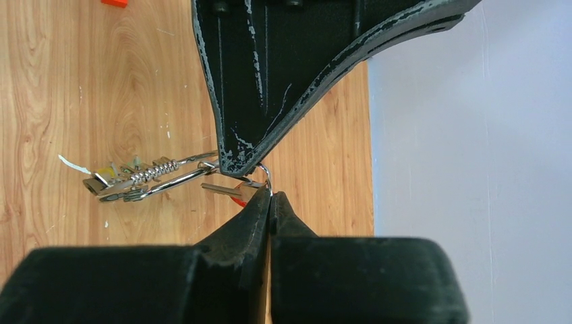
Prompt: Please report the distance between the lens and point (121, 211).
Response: 32.9 cm.

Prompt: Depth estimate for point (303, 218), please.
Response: 53.5 cm.

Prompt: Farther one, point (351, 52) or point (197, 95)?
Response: Point (197, 95).

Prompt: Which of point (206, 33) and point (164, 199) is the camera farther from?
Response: Point (164, 199).

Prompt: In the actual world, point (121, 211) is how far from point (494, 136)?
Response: 62.4 cm.

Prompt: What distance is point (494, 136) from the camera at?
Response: 53.6 cm.

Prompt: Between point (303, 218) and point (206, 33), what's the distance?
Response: 45.4 cm.

